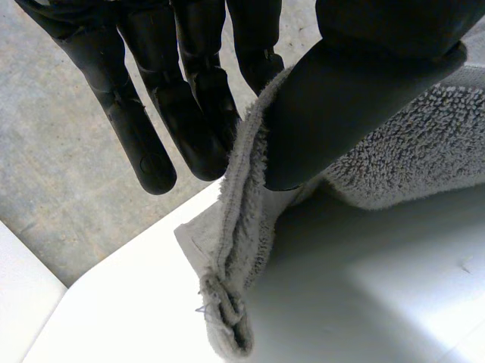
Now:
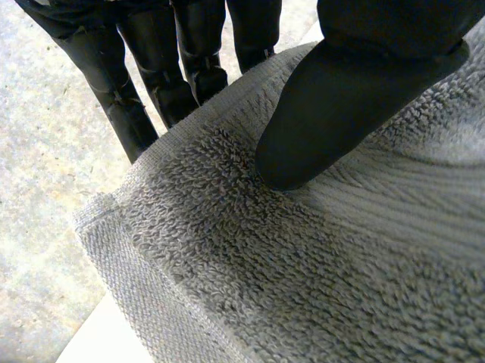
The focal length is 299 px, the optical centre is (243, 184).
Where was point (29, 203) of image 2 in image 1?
[98, 147]
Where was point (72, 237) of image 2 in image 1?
[121, 184]
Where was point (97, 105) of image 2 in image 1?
hidden
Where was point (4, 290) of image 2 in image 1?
[60, 207]
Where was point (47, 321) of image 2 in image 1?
[82, 244]
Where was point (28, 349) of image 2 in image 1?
[63, 260]
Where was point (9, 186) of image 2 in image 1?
[88, 128]
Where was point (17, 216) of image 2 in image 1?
[87, 154]
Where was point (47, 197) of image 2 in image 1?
[112, 145]
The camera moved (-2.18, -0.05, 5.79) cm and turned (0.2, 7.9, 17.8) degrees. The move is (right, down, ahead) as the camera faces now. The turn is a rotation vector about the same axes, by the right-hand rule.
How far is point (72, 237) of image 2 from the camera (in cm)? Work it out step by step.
In image 1: (121, 184)
Lens distortion: small
Corrected for the turn = (121, 184) rotated by (-0.2, -7.9, -17.8) degrees = (77, 232)
Parallax in x = 77 - 72 = 5 px, too small to triangulate
Estimated depth ~ 49.4 cm
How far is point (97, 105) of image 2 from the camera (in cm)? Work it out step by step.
In image 1: hidden, so can't triangulate
Estimated depth ~ 49.9 cm
